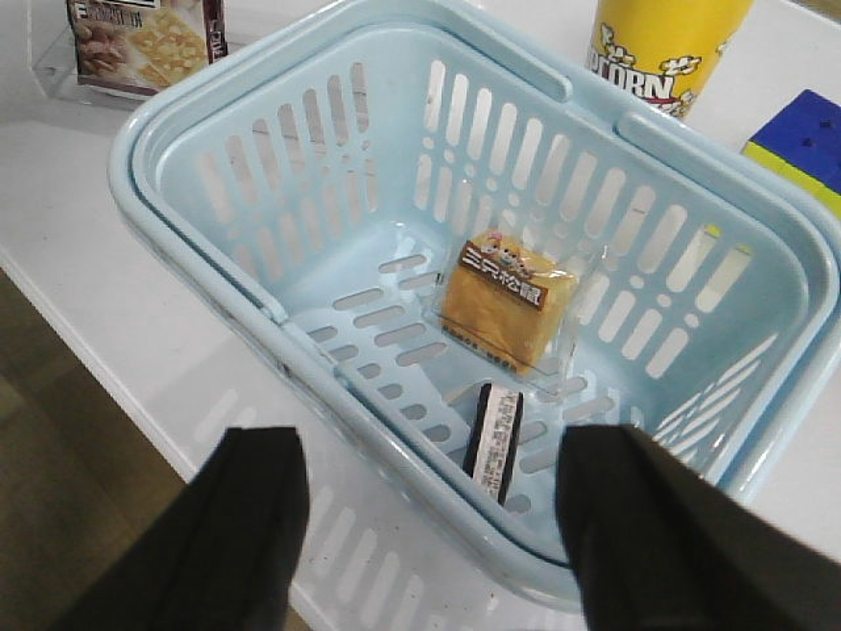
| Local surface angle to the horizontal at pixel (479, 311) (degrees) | 69 |
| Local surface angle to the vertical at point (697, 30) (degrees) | 4 |
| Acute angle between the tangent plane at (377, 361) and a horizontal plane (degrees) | 2 |
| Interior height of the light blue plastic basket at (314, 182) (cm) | 18.1 |
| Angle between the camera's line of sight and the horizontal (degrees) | 58 |
